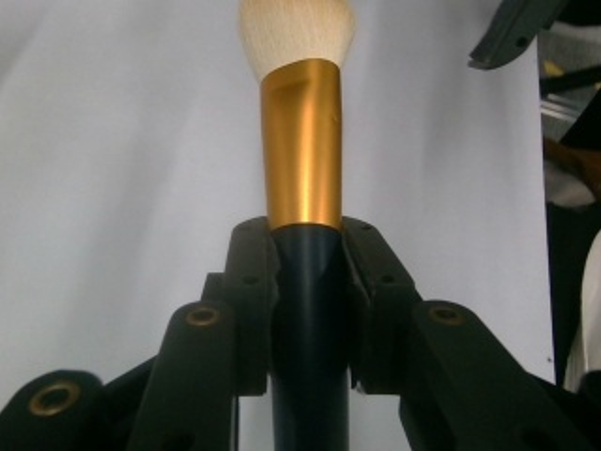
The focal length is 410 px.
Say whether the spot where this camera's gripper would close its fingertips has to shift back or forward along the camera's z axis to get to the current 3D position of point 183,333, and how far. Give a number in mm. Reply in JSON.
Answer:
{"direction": "back", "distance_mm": 51}

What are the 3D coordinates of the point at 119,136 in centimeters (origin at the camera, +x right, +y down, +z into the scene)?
(-9.0, -4.4, 19.5)

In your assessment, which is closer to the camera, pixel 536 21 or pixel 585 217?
pixel 536 21

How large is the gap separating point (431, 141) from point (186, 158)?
5.43 inches

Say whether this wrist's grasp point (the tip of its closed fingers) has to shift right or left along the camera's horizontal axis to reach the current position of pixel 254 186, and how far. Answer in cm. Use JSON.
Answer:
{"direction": "left", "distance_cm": 2.2}

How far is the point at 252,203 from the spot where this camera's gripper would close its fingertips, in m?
0.09

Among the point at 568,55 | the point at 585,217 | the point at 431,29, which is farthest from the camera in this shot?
the point at 568,55

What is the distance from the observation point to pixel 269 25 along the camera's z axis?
0.317 ft

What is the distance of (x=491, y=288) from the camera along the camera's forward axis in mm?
207

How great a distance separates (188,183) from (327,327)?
135mm

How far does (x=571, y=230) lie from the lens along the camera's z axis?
0.33 metres

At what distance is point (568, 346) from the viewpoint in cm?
29.1

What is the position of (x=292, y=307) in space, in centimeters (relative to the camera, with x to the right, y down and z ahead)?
(-0.2, 1.6, 7.8)

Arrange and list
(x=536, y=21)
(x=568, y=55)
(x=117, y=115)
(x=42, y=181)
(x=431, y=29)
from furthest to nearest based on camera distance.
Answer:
1. (x=568, y=55)
2. (x=431, y=29)
3. (x=117, y=115)
4. (x=42, y=181)
5. (x=536, y=21)

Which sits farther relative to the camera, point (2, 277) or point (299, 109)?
point (2, 277)

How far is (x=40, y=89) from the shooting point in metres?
0.20

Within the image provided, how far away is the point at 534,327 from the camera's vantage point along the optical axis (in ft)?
0.66

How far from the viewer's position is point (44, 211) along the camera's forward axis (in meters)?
0.17

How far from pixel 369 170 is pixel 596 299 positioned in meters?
0.20

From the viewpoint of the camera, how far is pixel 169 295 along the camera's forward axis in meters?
0.17

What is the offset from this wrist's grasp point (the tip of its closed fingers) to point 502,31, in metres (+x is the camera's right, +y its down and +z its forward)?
(0.066, -0.071, 0.024)

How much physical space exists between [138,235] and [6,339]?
6.4 centimetres

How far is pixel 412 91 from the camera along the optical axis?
0.836 feet

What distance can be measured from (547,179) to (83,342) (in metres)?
0.43

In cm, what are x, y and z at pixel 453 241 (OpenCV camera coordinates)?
(7.7, 0.8, 21.4)

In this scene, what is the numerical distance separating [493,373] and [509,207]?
19.8 cm

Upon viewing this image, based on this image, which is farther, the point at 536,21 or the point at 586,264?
the point at 586,264
